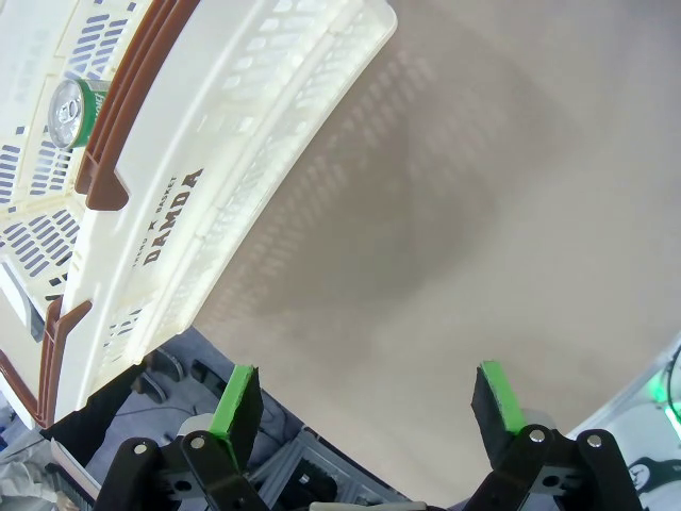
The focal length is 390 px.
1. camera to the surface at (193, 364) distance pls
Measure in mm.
About 1626 mm.
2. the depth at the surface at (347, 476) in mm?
About 1337 mm.
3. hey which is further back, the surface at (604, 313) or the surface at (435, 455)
The surface at (435, 455).
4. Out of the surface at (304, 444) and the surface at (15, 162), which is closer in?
The surface at (15, 162).
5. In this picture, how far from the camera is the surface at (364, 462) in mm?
About 388 mm.
